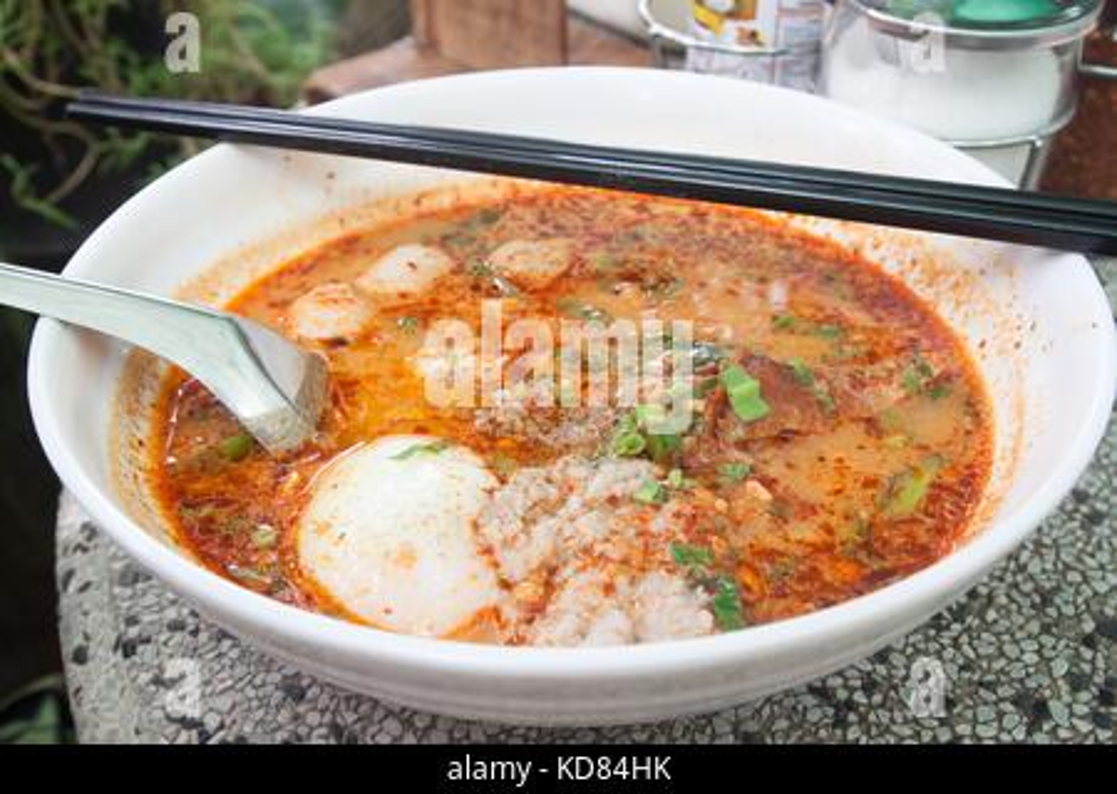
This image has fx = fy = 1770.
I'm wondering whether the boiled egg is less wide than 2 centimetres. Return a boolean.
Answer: False
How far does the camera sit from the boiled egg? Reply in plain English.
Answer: Approximately 35.9 centimetres.
